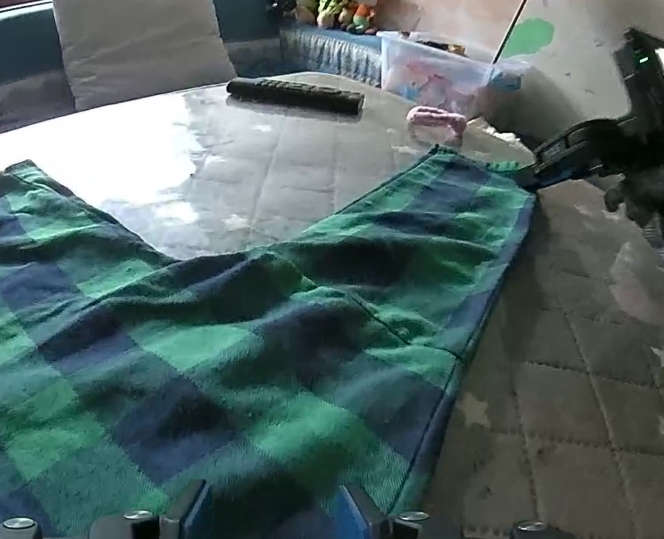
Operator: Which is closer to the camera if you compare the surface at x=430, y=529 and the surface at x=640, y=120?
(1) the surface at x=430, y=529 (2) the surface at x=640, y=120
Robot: (1)
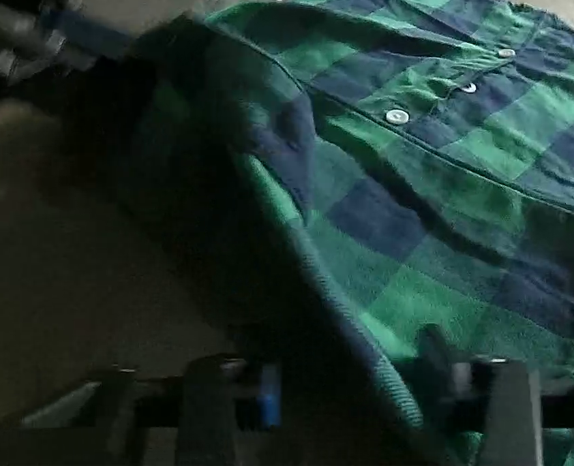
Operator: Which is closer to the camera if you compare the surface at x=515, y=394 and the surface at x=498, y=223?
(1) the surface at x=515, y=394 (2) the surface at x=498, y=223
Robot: (1)
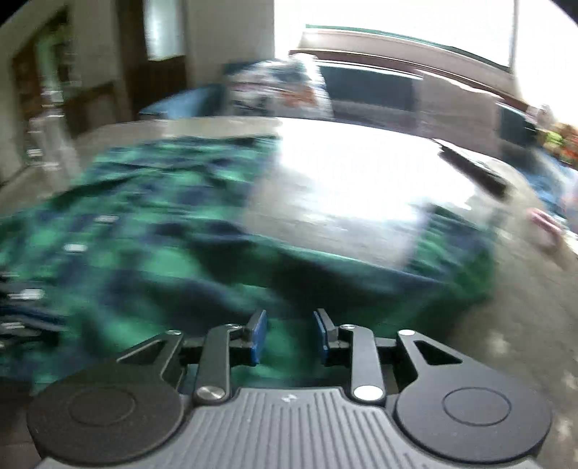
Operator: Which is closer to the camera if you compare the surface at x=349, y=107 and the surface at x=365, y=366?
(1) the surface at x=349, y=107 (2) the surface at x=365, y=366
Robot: (2)
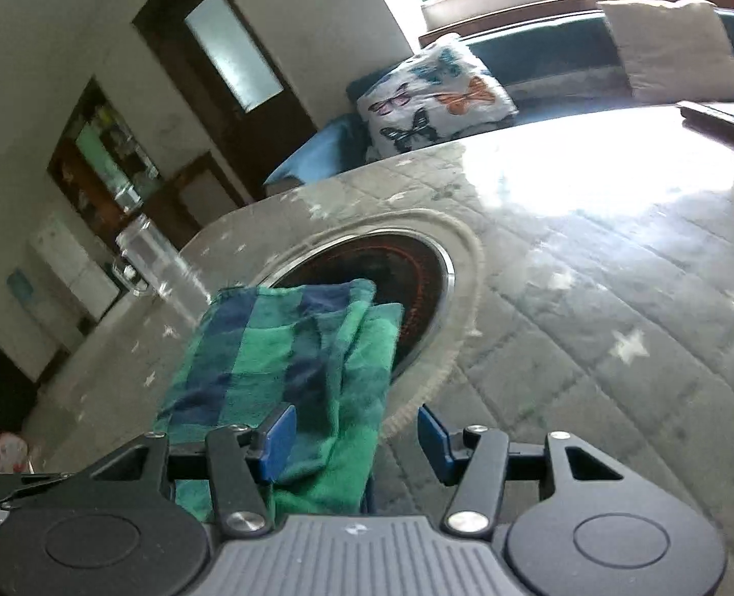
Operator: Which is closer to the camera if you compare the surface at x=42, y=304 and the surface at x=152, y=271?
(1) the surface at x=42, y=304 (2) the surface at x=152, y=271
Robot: (2)
